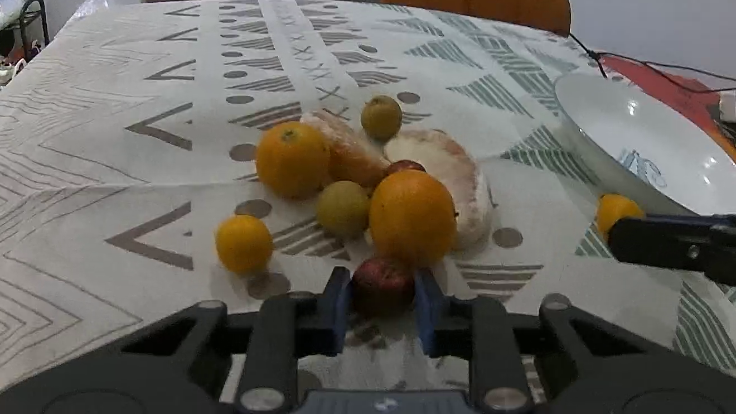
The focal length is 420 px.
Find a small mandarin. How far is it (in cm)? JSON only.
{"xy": [243, 235], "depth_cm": 16.0}
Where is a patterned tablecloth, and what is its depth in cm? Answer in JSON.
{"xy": [110, 120], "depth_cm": 22.4}
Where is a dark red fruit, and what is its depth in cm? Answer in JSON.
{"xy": [383, 282], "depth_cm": 15.9}
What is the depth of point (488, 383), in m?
0.064
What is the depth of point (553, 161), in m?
0.286
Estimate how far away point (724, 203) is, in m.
0.266
